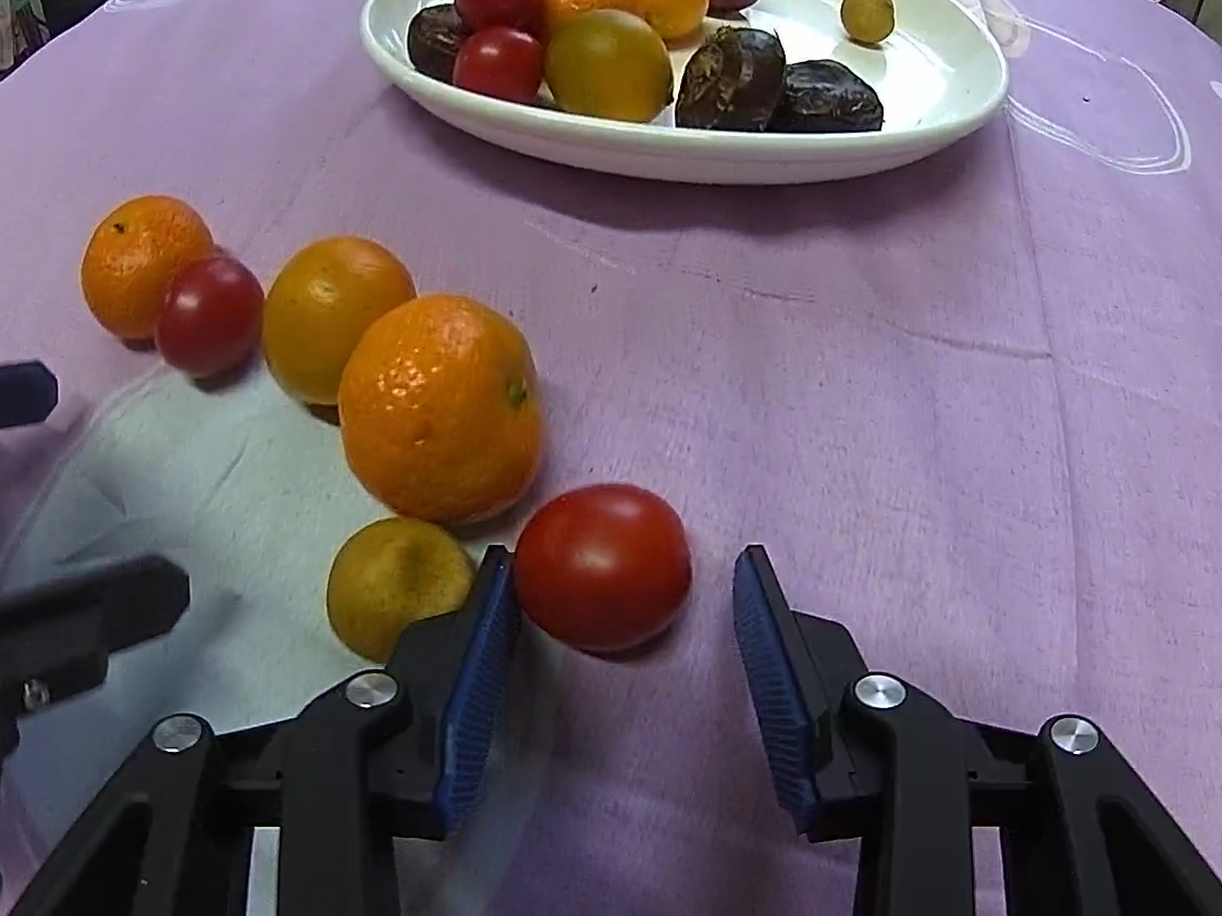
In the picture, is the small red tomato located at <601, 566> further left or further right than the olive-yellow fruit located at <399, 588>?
Right
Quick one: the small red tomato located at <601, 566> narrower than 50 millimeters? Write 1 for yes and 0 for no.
1
